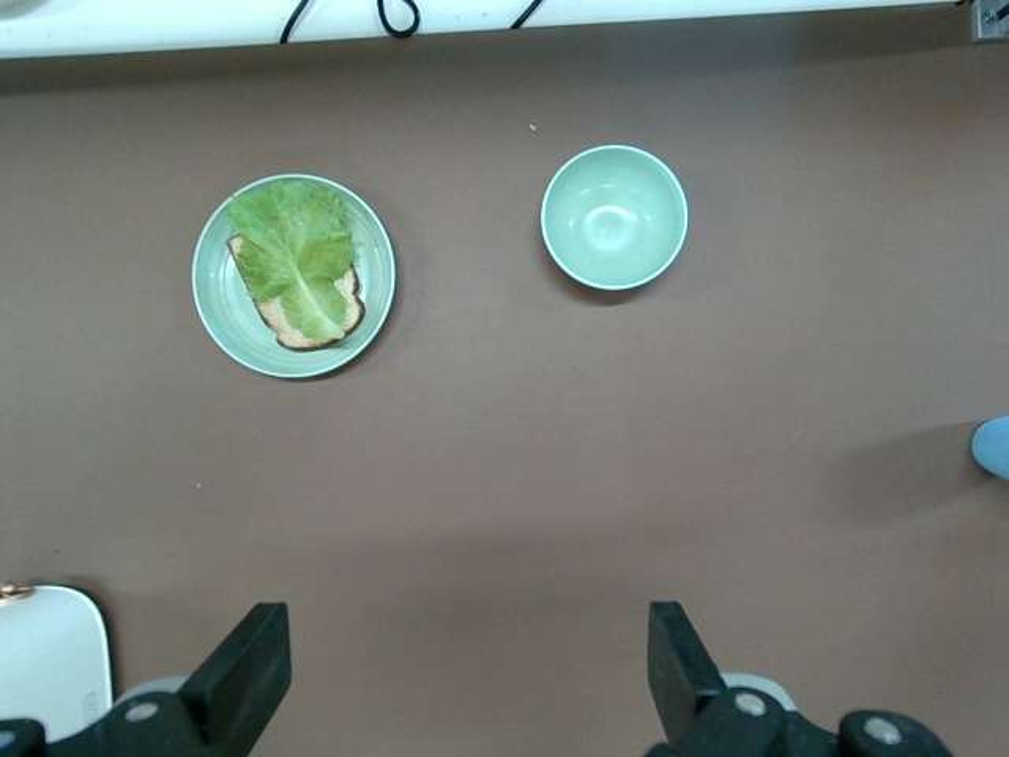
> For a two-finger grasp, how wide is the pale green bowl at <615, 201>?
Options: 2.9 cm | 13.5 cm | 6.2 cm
13.5 cm
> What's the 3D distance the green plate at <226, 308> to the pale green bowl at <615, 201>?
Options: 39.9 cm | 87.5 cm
39.9 cm
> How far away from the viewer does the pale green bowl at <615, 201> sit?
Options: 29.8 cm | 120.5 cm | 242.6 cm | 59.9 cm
59.9 cm
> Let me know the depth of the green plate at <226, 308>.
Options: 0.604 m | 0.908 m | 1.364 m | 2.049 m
0.604 m
